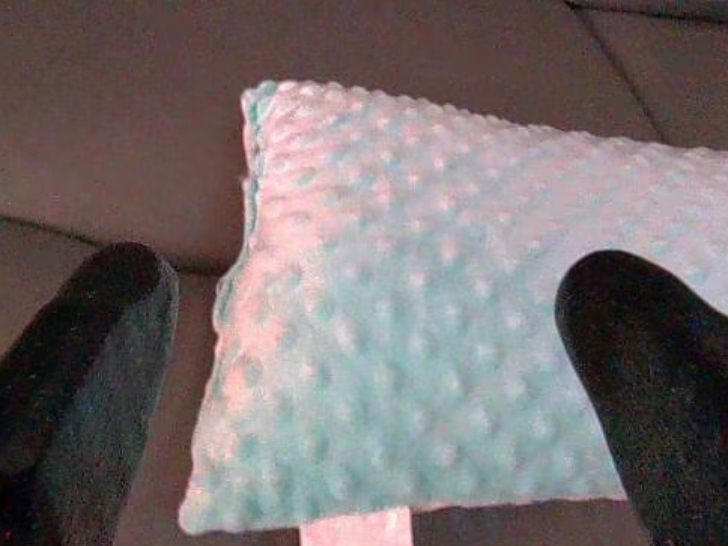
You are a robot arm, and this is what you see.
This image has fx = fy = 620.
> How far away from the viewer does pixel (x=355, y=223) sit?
around 25.7cm
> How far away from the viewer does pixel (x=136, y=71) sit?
around 35.9cm
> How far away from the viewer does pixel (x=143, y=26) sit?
around 38.0cm
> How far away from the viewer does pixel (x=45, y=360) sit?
around 6.7cm
